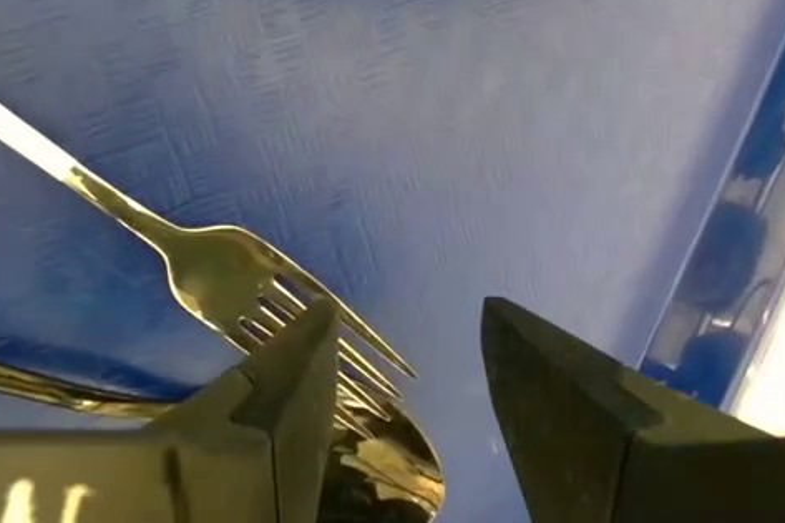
For the fingertips to be even with the spoon at (379,474), the arm must advance 0.3 in.
The horizontal and vertical correction to target the spoon at (379,474) is 0.2 in left and 1.9 in down.
In the pointing direction, the distance still to close between the jaws and the fork at (213,273) is 0.4 in.
